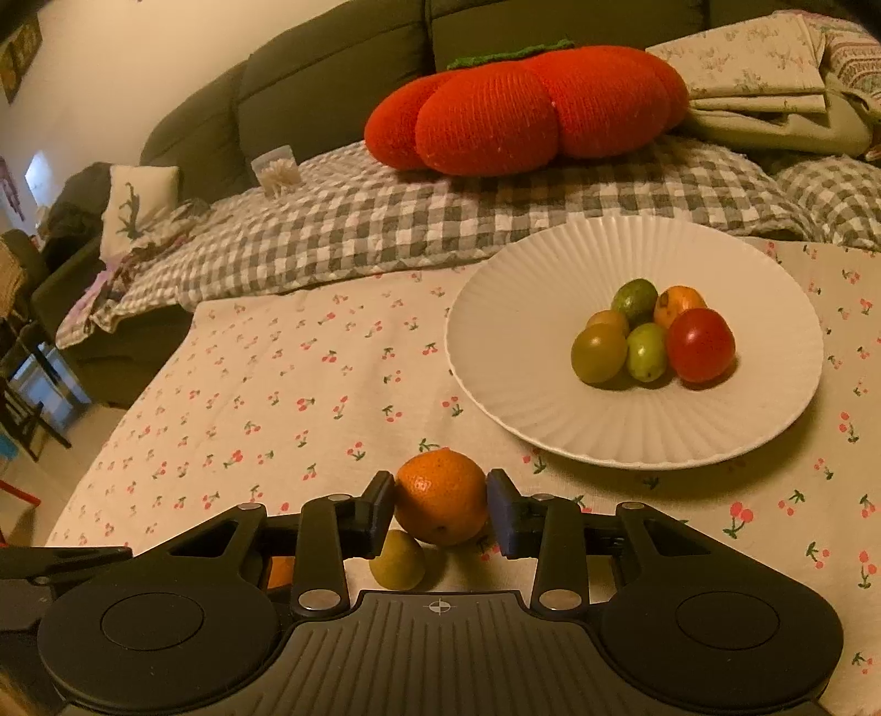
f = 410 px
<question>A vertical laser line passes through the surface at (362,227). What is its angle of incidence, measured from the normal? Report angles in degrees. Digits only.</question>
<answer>36</answer>
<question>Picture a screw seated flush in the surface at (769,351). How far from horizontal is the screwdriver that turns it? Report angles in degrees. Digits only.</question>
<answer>61</answer>
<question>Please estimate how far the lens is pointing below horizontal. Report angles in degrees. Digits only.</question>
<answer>39</answer>
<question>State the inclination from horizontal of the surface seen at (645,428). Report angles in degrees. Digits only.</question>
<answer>31</answer>
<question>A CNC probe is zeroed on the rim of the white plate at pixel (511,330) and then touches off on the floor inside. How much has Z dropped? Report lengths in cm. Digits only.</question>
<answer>3.1</answer>
